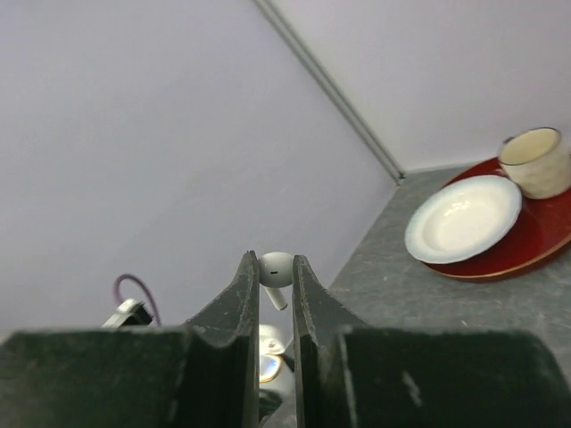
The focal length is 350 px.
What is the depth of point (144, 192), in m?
0.713
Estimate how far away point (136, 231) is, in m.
0.706
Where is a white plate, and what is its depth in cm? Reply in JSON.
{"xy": [470, 214], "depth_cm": 63.9}
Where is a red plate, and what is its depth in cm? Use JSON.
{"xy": [540, 234], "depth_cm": 52.8}
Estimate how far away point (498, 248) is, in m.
0.558
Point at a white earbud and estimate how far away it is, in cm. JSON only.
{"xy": [277, 265], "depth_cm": 14.7}
